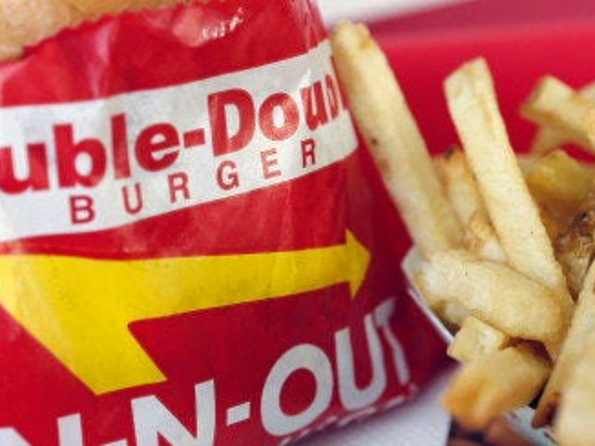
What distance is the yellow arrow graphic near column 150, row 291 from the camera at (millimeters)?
330 mm

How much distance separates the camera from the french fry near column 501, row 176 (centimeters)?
33.3 cm

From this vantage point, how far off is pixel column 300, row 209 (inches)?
13.8 in

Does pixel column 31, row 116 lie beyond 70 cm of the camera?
No

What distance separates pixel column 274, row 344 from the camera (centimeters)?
35.1 cm

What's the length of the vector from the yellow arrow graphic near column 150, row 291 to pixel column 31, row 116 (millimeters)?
42 mm

